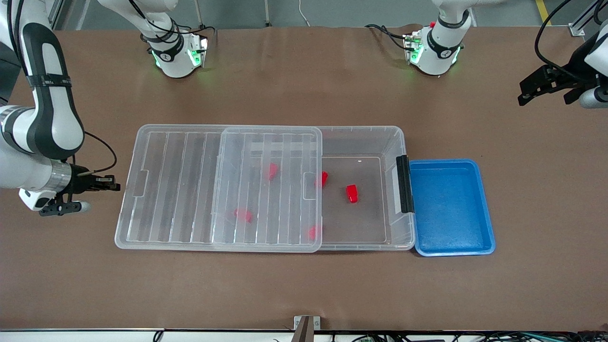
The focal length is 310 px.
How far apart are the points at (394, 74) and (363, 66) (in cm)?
13.5
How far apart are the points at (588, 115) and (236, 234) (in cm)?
142.0
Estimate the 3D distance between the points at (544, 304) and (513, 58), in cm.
97.9
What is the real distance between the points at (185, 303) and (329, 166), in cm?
67.4
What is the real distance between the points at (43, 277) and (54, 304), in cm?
10.1
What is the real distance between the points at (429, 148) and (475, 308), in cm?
56.6
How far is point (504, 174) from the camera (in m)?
1.136
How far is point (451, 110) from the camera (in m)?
1.230
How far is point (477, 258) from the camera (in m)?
1.024
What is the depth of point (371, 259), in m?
1.034
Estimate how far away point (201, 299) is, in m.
0.997
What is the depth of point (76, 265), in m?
1.036
